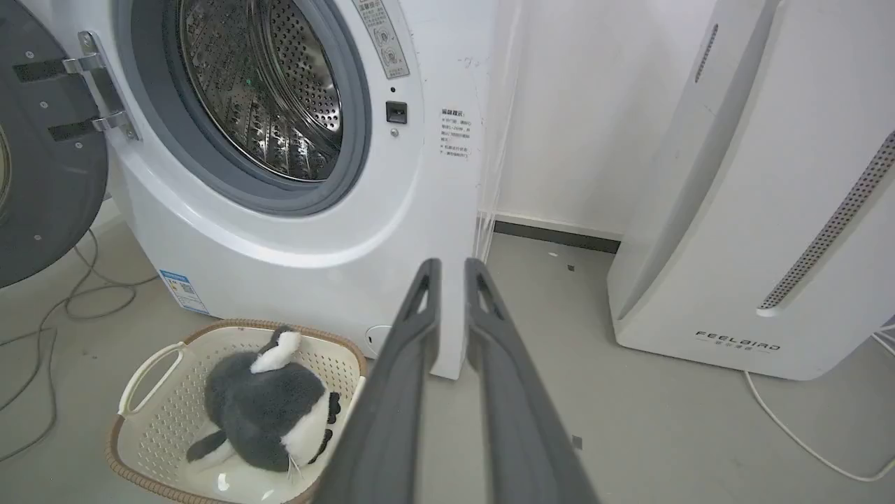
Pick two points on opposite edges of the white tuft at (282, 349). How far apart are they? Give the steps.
True size ≈ 7.8 cm
Opposite edges: (261, 372), (299, 333)
Apparent size = √((299 − 261)² + (372 − 333)²) = 54 px
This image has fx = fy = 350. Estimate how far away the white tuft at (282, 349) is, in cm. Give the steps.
Distance = focal length × true size / apparent size = 350 × 7.8 / 54 = 50.6 cm
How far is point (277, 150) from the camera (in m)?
0.706
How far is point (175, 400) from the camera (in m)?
0.499
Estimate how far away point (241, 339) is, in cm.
55.8
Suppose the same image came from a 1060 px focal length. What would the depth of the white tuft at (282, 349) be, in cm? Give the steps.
Distance = focal length × true size / apparent size = 1060 × 7.8 / 54 = 153.1 cm
